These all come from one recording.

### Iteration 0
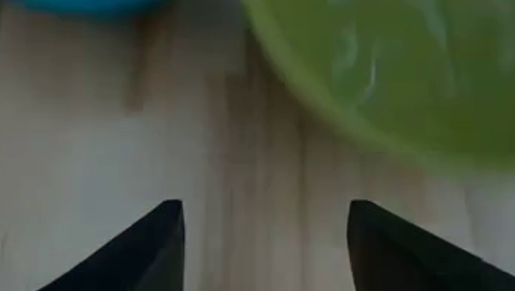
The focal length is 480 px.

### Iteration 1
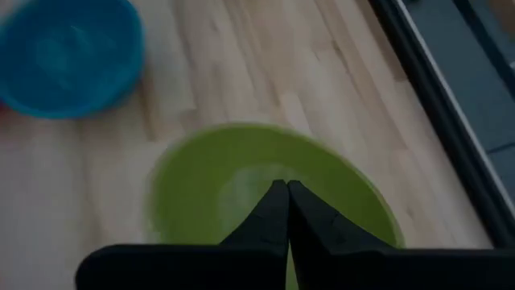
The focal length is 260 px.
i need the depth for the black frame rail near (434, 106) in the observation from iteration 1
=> 29.1 cm.
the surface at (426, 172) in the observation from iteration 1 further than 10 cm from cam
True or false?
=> True.
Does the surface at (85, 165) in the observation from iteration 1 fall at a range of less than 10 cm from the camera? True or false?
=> False.
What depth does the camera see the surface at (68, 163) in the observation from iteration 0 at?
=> 23.3 cm.
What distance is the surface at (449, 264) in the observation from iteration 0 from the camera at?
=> 7.7 cm.
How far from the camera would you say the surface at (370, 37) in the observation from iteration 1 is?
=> 32.5 cm.
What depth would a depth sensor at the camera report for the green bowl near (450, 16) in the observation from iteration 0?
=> 27.8 cm.
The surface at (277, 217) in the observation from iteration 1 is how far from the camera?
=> 7.2 cm.
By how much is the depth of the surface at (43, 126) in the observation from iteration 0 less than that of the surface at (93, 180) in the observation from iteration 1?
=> 5.8 cm.
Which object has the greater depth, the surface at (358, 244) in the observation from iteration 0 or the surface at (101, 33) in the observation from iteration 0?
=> The surface at (101, 33) in the observation from iteration 0.
